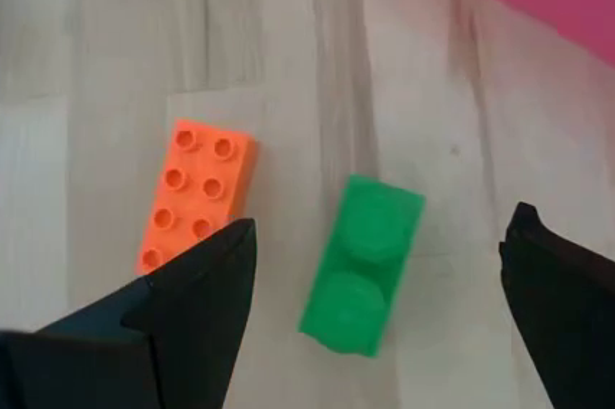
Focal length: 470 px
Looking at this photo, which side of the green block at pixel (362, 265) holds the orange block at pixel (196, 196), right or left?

left

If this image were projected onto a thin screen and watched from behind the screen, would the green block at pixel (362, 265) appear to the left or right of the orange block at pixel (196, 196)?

left

